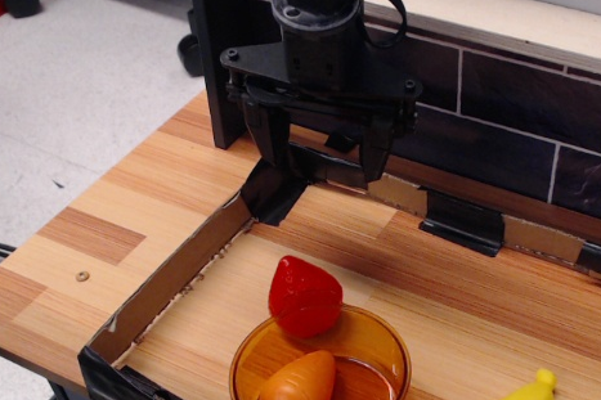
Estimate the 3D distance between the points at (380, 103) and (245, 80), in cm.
7.1
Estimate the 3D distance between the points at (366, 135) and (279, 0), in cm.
8.2
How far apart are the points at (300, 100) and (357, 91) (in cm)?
3.6
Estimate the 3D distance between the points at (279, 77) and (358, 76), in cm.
3.9
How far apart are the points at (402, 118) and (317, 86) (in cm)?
4.7
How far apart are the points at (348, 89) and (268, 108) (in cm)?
4.8
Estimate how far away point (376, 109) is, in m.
0.407
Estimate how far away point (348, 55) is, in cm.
38.4
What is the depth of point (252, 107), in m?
0.406
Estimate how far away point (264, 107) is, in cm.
40.6
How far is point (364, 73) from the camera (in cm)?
39.5
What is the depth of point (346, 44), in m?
0.375
